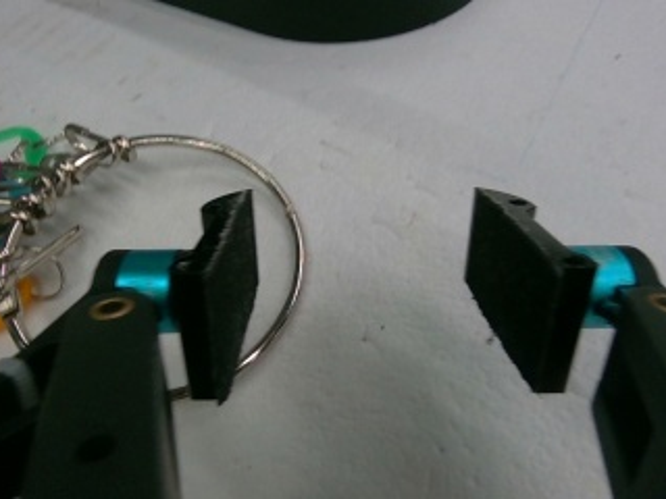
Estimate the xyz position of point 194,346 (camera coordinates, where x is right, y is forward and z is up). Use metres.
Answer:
(-0.023, 0.076, -0.016)

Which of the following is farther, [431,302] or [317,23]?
[317,23]

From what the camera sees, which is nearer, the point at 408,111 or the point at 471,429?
the point at 471,429

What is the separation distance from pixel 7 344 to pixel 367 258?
0.108 m

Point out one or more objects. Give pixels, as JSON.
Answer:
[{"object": "large wire ring", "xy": [294, 223]}]

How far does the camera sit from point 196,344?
0.076 meters

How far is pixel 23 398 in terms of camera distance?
0.065 metres

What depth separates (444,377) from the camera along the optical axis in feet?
0.377

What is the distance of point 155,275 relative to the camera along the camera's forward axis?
82 millimetres

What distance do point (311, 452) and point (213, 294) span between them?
0.054 meters

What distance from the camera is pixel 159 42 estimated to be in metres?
0.204

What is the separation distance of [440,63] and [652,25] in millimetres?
88

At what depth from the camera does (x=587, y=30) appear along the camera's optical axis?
0.185 m

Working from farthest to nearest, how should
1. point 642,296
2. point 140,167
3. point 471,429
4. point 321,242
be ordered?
point 140,167 > point 321,242 > point 471,429 > point 642,296

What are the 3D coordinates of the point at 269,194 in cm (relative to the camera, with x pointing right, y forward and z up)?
(-2.1, 15.1, 1.8)

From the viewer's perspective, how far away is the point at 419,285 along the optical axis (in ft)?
0.423

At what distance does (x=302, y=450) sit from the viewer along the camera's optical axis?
10.8cm

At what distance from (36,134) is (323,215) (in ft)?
0.404
